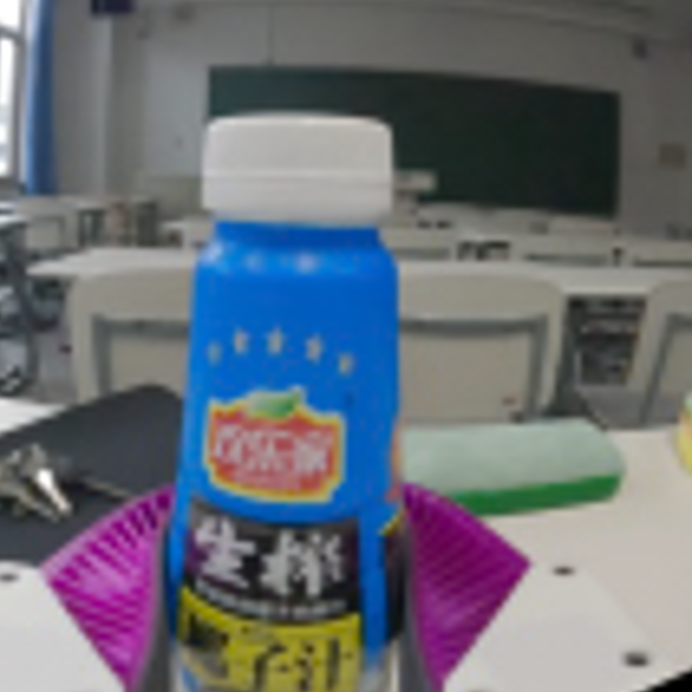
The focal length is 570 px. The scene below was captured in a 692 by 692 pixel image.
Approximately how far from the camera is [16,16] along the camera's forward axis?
4.095m

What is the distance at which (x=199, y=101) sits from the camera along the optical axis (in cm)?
555.5

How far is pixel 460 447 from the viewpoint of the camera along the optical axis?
0.369 meters

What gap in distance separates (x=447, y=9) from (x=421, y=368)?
5.799 metres

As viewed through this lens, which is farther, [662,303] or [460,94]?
[460,94]

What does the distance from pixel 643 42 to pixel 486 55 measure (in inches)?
85.24

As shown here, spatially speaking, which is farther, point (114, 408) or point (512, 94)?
point (512, 94)

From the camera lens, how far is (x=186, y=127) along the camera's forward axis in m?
5.621

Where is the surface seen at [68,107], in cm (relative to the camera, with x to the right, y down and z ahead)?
(-286.0, -242.6, 505.6)

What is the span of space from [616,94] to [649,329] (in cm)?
592.6

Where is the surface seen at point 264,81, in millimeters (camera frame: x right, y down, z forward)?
(-815, -2730, 5448)

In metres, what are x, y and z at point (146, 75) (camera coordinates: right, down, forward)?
(-2.135, -2.914, 5.439)

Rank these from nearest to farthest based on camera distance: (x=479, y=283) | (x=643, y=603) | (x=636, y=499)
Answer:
1. (x=643, y=603)
2. (x=636, y=499)
3. (x=479, y=283)

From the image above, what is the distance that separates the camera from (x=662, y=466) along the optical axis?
15.16 inches

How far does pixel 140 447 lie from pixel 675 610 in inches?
14.39

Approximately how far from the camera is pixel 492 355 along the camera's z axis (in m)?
1.059

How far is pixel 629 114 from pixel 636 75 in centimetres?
51.5

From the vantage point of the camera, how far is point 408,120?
5.554m

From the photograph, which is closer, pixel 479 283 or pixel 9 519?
pixel 9 519

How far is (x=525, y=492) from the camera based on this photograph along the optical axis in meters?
0.334

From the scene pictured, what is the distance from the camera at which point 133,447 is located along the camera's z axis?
39.3 cm

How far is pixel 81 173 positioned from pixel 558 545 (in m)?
6.041

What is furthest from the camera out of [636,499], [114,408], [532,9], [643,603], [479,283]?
[532,9]
